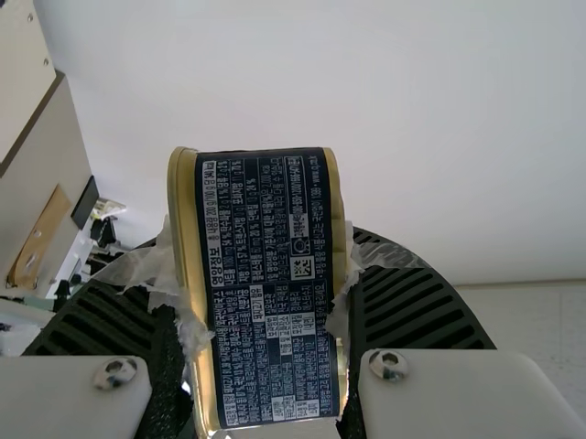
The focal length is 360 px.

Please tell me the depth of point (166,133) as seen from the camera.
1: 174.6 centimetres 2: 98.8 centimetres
2: 98.8 centimetres
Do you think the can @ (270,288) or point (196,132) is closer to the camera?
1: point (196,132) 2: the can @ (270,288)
2: the can @ (270,288)
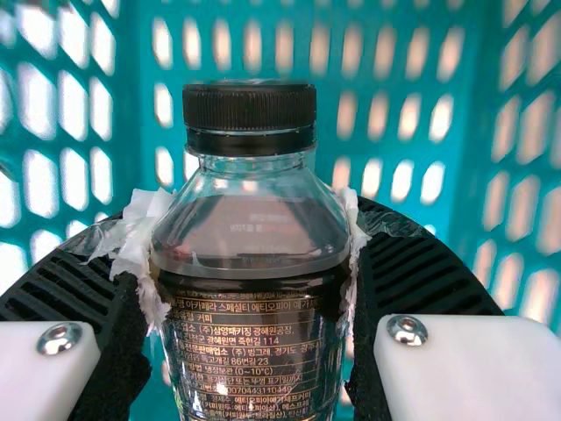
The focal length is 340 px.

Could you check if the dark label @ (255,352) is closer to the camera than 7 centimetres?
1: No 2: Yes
1: No
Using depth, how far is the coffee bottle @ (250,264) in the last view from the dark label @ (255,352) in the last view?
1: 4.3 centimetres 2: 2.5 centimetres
2: 2.5 centimetres
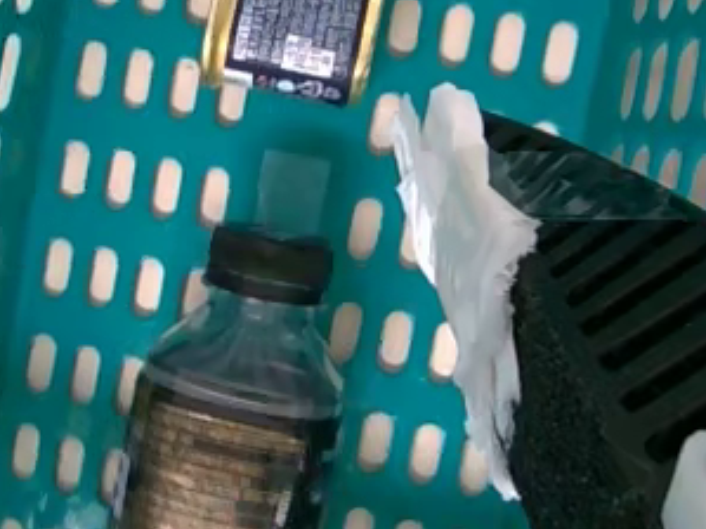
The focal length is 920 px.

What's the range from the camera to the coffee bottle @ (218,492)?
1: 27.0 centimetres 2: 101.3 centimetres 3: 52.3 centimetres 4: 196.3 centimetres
1: 27.0 centimetres
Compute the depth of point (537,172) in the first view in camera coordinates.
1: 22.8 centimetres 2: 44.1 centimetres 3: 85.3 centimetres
3: 85.3 centimetres
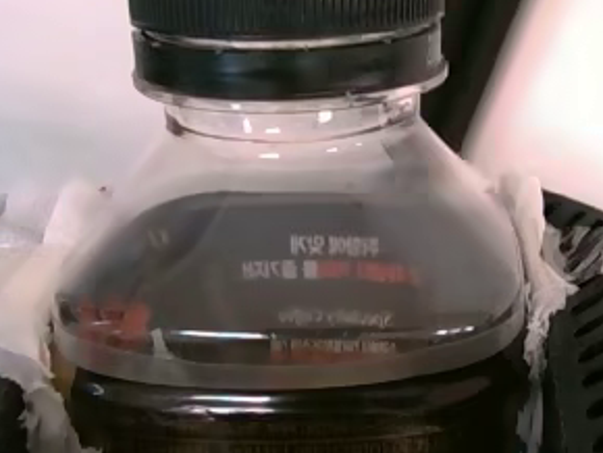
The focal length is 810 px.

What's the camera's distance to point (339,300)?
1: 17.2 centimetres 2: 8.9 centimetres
2: 8.9 centimetres
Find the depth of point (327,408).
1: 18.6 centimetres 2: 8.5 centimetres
2: 8.5 centimetres
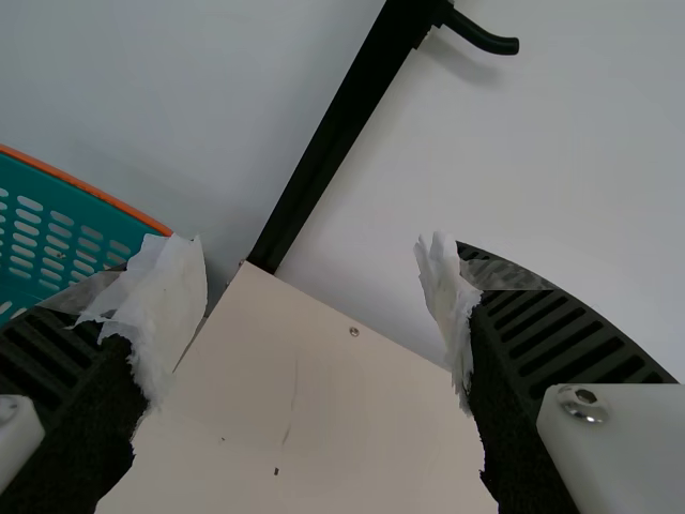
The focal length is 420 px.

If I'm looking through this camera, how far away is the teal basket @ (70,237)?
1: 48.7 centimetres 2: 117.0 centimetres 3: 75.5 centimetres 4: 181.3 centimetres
1: 48.7 centimetres
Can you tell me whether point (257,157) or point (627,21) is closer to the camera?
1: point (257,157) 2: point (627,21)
2: point (627,21)
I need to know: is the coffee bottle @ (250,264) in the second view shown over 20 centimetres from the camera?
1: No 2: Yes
1: No
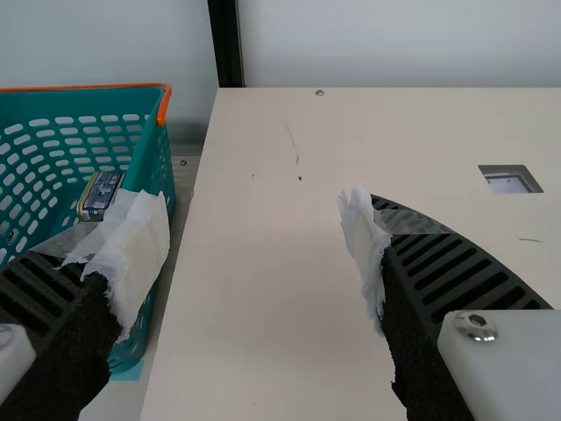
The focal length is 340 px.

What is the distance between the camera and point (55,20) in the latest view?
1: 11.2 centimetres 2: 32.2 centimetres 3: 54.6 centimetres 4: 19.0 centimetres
3: 54.6 centimetres
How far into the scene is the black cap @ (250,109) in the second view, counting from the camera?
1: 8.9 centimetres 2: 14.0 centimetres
1: 8.9 centimetres
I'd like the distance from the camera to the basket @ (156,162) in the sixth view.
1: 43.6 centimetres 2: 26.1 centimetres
1: 43.6 centimetres
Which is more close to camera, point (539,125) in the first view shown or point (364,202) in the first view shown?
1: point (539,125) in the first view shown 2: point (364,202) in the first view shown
1: point (539,125) in the first view shown
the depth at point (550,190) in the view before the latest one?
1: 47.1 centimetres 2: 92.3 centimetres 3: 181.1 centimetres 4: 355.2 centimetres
1: 47.1 centimetres
